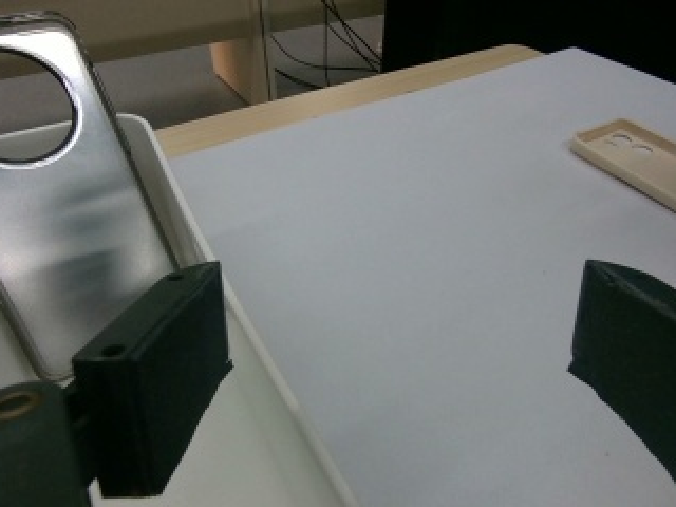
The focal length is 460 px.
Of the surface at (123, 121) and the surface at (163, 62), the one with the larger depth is the surface at (163, 62).
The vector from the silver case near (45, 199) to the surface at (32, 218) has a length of 1.1 centimeters.
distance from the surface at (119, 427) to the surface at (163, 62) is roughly 253.7 centimeters
